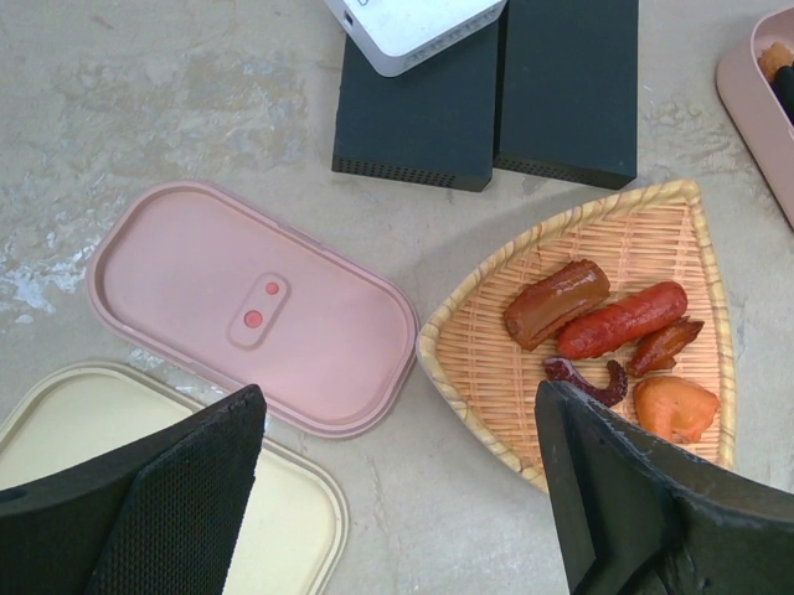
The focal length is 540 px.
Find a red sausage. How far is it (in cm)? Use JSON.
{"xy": [646, 310], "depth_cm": 33.7}
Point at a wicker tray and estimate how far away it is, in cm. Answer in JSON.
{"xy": [635, 229], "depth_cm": 35.6}
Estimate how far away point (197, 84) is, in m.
0.332
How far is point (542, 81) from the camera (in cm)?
35.8
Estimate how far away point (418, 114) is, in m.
0.334
